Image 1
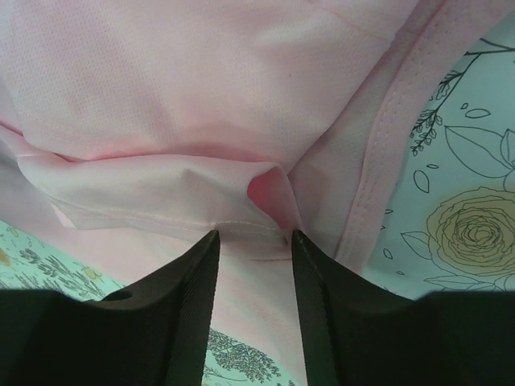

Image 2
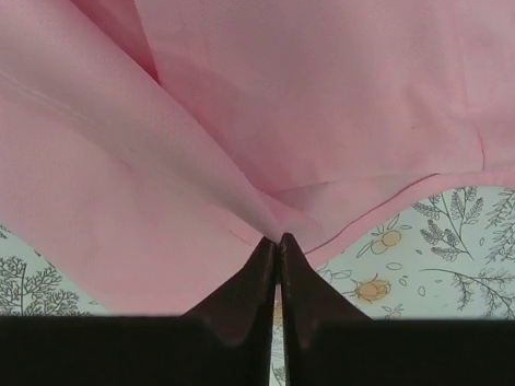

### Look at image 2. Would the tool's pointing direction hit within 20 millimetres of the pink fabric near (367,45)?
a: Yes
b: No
b: No

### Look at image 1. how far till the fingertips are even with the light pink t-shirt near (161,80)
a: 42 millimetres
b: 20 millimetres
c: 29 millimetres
a: 42 millimetres

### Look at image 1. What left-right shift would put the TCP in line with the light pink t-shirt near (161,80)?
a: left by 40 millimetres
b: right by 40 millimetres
a: left by 40 millimetres

